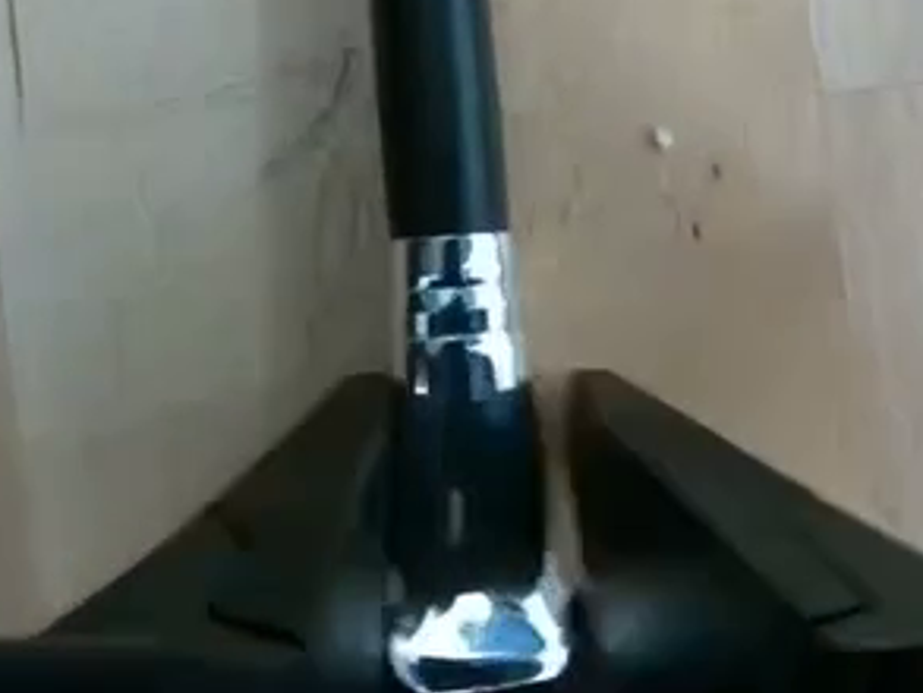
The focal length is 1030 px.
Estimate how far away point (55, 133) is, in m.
0.102
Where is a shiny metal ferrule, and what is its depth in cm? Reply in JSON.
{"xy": [458, 266], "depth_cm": 9.1}
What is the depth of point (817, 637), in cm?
6.1
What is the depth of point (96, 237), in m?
0.103
